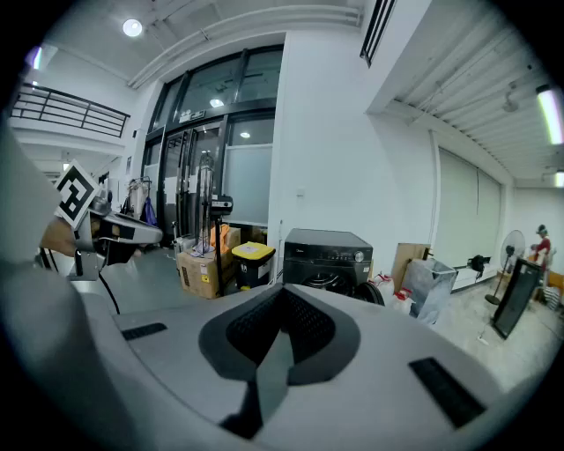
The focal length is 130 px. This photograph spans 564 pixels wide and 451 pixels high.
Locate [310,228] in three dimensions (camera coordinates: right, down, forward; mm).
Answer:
(305, 83, 1568)

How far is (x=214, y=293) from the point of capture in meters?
1.257

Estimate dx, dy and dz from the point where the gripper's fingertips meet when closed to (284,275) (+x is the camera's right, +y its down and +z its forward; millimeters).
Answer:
(1, 318, 779)

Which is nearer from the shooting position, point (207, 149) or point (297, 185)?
point (297, 185)

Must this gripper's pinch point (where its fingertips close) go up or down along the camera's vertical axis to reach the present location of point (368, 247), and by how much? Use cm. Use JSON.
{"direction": "down", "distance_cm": 12.0}

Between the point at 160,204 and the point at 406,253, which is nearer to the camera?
the point at 406,253

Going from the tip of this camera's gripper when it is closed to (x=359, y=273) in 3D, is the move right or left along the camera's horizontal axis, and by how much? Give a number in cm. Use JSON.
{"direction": "right", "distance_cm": 50.8}

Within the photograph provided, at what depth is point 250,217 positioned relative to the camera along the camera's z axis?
6.536 feet

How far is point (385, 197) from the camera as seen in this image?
1413 millimetres

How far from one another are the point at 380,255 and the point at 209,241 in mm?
2156

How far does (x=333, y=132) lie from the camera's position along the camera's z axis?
1.397 metres

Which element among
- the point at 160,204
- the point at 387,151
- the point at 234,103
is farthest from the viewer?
the point at 160,204

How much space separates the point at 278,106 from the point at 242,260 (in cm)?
196.6

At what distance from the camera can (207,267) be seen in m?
1.178

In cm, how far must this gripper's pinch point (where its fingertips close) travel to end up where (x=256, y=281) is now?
144.3

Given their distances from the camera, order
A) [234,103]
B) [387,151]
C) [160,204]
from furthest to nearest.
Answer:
[160,204] > [234,103] > [387,151]

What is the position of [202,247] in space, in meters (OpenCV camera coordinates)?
(-0.970, 0.310, 1.406)

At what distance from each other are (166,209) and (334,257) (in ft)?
10.251

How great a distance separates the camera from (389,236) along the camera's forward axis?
1.459 meters

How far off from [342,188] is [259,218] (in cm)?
121.4

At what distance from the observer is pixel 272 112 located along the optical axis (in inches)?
68.82

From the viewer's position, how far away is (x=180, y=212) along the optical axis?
2120mm

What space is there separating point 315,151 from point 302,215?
784 mm

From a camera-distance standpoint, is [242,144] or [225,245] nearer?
[225,245]

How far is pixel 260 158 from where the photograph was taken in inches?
73.63

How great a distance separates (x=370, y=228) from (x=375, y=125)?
1349 mm

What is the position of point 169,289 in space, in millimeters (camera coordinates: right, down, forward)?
(-1414, 832, 1231)
